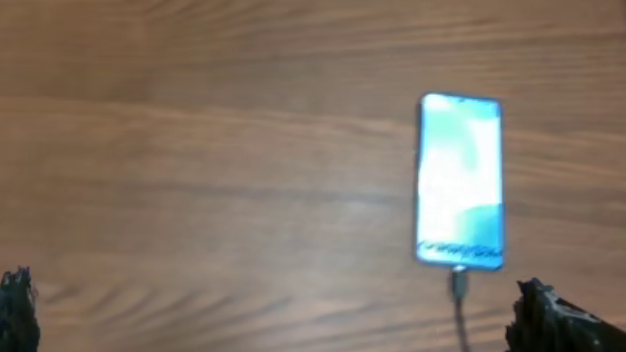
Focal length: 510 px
The phone, relative to the gripper: left side or right side? right
Give the along-axis distance from the fingertip plane to the phone. about 31.6 centimetres
